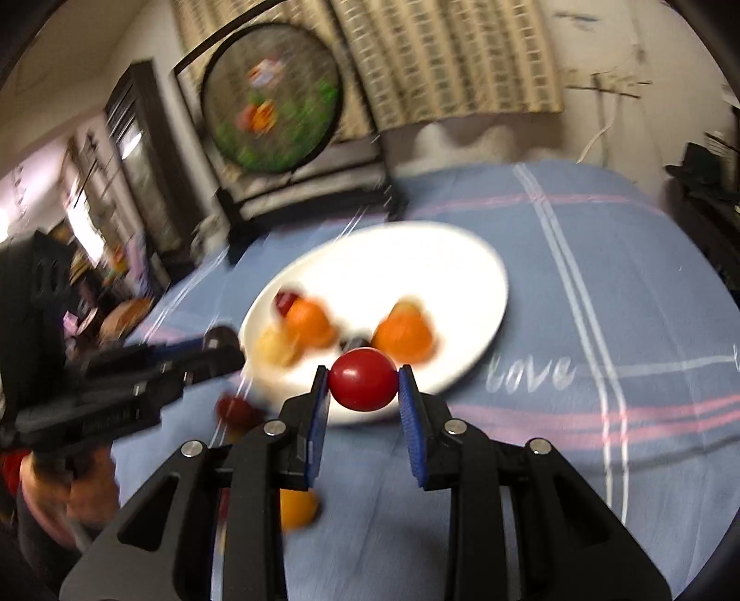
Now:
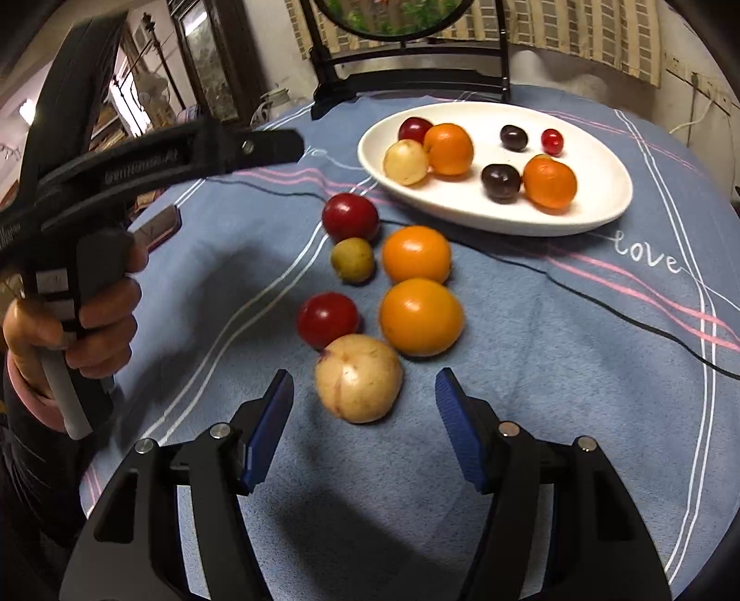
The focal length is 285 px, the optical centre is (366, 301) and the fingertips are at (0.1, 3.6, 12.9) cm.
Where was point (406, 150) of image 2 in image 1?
[271, 337]
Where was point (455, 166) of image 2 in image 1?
[319, 337]
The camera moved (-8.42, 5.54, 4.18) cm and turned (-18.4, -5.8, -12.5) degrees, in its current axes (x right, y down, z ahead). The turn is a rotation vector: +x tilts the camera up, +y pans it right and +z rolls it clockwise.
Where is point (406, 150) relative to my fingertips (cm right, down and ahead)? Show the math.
Match in image 1: (271, 337)
Lens distortion: too large to triangulate
Depth by eye ~ 19.0 cm
Right of the camera ~ 3.0 cm
Down from the camera ~ -11.4 cm
From the fingertips = (right, down, depth) - fingertips = (3.0, -11.4, 19.0) - (0.1, 3.6, 12.9) = (2.9, -15.0, 6.1) cm
Would closing now pinch that exact spot? no
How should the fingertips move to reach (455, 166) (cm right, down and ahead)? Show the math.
Match in image 1: (319, 337)
Lens distortion: too large to triangulate
Depth by eye ~ 19.8 cm
Right of the camera ~ 7.0 cm
Down from the camera ~ -10.6 cm
From the fingertips = (right, down, depth) - fingertips = (7.0, -10.6, 19.8) - (0.1, 3.6, 12.9) = (6.9, -14.2, 6.9) cm
Would closing now pinch that exact spot? no
